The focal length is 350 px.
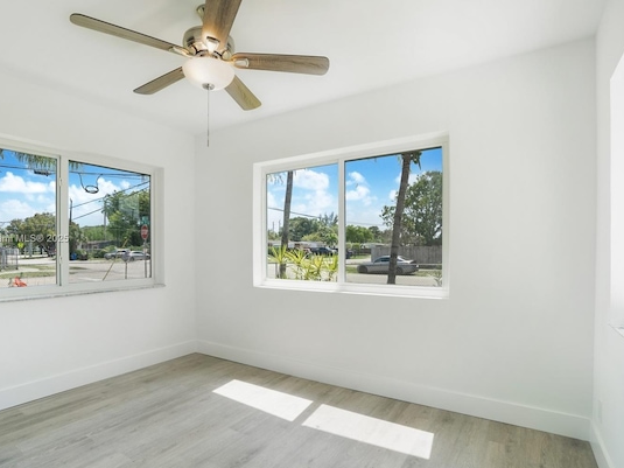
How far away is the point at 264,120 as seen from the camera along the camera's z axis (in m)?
3.67

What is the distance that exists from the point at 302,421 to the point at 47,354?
2236mm

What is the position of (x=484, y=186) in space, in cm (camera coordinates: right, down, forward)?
(125, -35, 263)

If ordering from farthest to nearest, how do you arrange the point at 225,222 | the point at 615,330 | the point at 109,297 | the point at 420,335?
the point at 225,222 → the point at 109,297 → the point at 420,335 → the point at 615,330

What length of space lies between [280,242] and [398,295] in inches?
56.2

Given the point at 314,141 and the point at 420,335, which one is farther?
the point at 314,141

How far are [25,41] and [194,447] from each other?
112 inches

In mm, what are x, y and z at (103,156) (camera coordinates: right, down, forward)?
(-2112, -777, 3419)

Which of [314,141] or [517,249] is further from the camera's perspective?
[314,141]

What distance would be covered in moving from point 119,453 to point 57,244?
200 cm

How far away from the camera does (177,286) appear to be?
399 cm

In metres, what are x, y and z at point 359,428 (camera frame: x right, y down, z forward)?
(0.32, 1.34, 2.40)

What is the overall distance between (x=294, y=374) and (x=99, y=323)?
194cm

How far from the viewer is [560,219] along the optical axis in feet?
7.85

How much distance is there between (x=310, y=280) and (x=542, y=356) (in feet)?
6.52

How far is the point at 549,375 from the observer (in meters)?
2.40

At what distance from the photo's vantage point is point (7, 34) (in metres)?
2.11

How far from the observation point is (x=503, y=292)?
2.54 meters

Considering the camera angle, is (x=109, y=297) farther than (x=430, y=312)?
Yes

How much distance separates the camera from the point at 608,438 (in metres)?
1.92

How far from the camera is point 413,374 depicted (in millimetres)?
2838

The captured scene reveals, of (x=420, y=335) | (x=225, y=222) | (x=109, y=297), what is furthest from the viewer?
(x=225, y=222)

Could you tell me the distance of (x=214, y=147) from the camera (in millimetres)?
4043
